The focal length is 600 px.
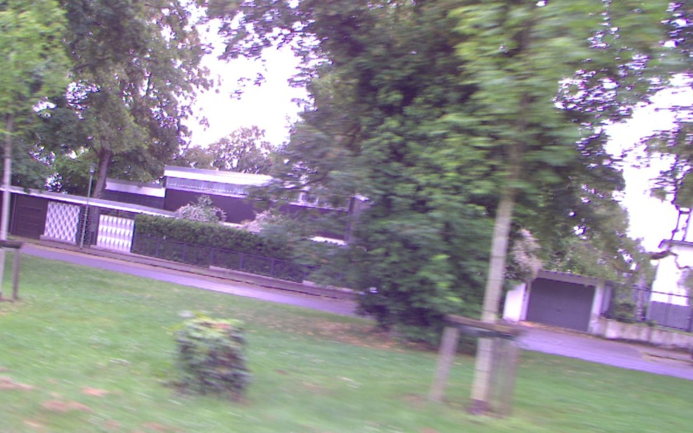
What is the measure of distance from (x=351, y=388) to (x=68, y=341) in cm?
380

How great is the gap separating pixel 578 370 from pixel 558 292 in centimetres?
1768

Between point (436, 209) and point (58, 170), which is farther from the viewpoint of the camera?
point (58, 170)

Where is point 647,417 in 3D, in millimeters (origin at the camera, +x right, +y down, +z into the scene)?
(3717, 2402, 7511)

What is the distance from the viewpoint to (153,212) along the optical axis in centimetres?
3830

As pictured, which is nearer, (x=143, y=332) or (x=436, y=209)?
(x=143, y=332)

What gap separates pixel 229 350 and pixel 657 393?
8.07 m

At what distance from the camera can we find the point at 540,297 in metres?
29.1

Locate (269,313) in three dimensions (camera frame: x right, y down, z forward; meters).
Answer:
(-1.97, 2.39, 15.11)

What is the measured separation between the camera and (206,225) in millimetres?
34719

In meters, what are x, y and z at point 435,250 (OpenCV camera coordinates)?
(1.62, 0.61, 11.17)

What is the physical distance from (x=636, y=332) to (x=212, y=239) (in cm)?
2199

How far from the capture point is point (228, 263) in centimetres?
3400

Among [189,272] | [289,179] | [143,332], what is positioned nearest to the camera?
[143,332]

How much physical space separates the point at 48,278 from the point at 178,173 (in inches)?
1119

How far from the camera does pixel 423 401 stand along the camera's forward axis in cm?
671

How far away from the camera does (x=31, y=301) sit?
33.5 feet

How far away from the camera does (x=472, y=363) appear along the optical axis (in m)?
10.8

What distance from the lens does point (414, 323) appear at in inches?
486

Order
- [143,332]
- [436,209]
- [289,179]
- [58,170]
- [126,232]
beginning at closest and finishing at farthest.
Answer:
[143,332]
[436,209]
[289,179]
[126,232]
[58,170]

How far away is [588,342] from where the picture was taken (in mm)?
23047

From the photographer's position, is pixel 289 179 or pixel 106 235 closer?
pixel 289 179

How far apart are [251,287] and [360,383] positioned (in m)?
21.2
